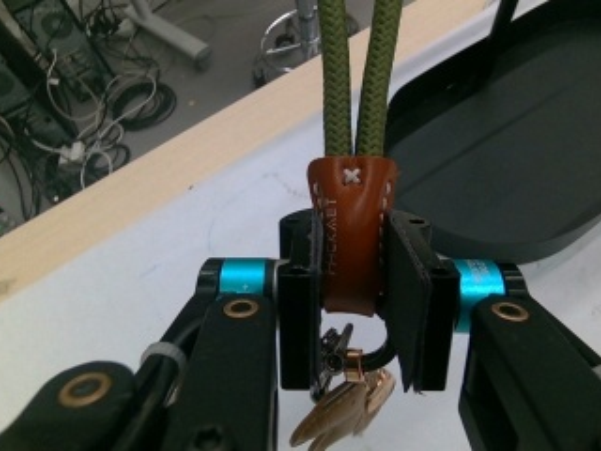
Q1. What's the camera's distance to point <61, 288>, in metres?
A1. Somewhere near 0.293 m.

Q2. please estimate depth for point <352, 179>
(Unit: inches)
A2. It's roughly 3.3 in from the lens.

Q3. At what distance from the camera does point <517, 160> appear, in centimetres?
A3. Around 28.6 cm.

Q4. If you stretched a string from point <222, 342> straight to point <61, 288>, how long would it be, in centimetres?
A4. The distance is about 28.1 cm.

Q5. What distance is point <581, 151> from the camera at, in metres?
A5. Roughly 0.282 m from the viewpoint.

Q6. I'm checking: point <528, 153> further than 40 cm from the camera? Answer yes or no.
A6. No.

